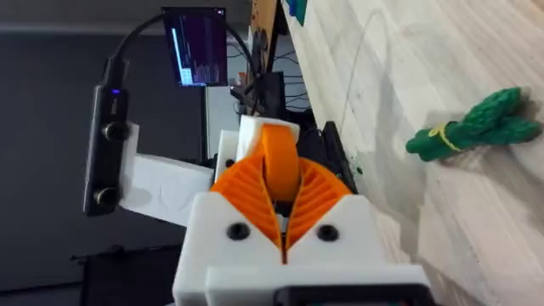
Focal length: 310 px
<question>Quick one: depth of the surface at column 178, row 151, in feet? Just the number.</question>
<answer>8.8</answer>
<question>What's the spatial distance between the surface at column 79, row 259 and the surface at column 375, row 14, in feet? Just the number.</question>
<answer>6.7</answer>
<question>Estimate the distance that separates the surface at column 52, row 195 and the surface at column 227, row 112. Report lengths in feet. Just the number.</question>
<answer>5.0</answer>
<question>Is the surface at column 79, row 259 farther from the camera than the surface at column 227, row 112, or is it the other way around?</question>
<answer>surface at column 227, row 112</answer>
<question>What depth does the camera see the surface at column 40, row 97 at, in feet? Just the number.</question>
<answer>8.0</answer>
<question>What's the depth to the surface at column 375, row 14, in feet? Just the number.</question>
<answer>1.2</answer>
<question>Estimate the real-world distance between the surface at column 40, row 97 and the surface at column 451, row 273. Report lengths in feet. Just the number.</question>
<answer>9.9</answer>
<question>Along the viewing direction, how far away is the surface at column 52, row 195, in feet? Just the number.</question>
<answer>6.8</answer>
